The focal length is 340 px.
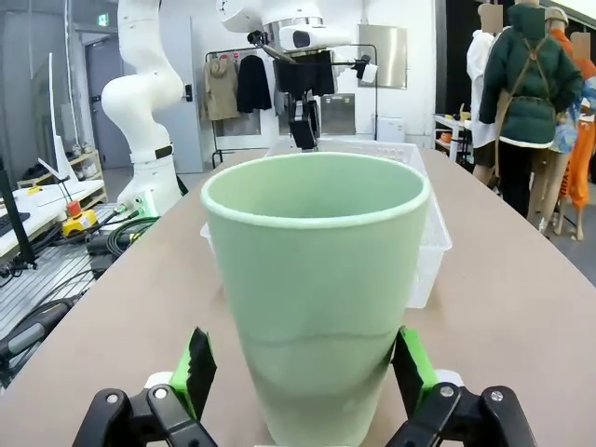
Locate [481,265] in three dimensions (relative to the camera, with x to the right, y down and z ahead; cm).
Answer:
(21.0, 3.5, 35.0)

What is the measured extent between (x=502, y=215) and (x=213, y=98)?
12.533ft

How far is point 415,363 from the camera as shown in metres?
0.105

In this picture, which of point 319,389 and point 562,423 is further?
point 562,423

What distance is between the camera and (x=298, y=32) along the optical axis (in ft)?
1.211

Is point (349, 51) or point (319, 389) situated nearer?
point (319, 389)

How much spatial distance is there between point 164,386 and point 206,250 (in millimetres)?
331

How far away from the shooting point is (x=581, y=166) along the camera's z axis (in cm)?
186.4

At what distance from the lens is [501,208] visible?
499 millimetres

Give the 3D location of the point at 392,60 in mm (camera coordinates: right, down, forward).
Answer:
(1106, -2093, 3557)

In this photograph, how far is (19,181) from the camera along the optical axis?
2186 mm

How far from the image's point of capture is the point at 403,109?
3820 millimetres

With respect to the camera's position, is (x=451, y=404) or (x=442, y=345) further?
(x=442, y=345)

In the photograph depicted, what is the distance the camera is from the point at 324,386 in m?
0.111

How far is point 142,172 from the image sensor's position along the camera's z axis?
0.797 metres

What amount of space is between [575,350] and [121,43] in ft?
3.190

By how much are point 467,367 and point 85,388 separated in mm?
300
